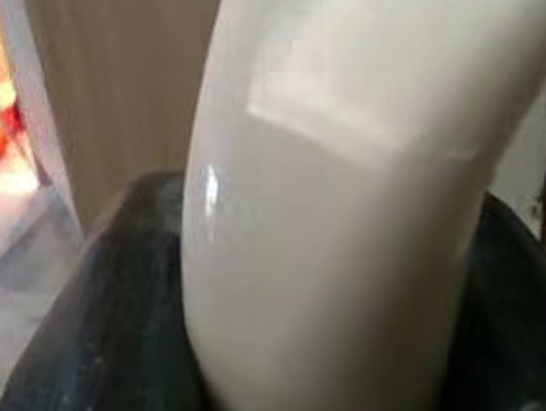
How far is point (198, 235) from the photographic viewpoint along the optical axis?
0.198 feet

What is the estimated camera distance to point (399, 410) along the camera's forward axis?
0.201 feet

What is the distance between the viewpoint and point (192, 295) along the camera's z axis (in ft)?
0.20

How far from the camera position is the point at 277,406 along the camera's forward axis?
60 millimetres

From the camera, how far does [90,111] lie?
1.21m

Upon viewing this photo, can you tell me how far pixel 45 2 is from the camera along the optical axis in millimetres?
1098

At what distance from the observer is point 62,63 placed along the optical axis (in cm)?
115.4

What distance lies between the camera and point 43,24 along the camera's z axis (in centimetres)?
111.3

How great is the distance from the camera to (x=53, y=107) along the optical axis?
3.876ft
